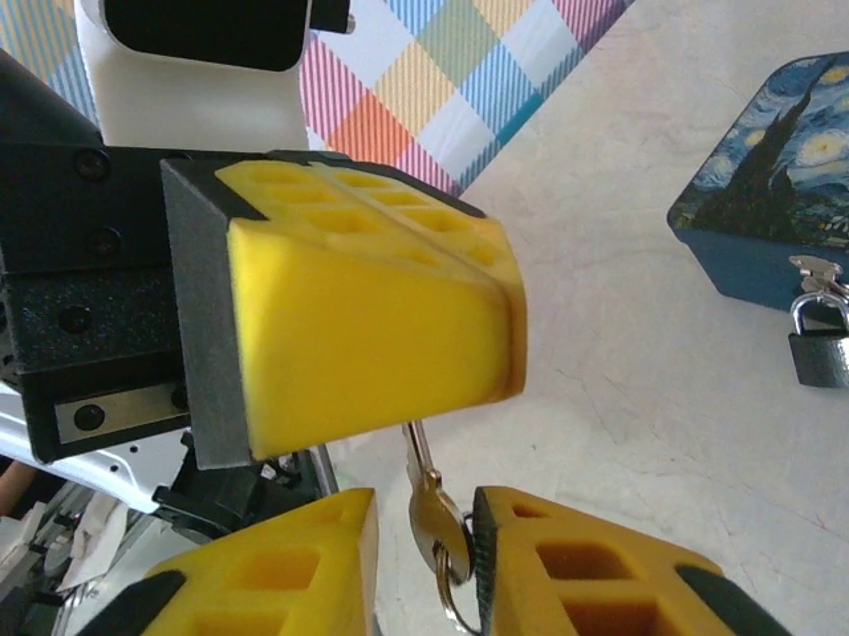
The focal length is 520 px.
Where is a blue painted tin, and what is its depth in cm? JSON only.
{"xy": [776, 199], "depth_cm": 26.4}
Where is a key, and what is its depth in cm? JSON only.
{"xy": [431, 509], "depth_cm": 9.9}
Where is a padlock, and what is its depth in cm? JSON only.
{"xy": [823, 347], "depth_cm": 25.6}
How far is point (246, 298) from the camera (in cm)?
6.5
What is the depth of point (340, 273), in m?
0.064
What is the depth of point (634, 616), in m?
0.059
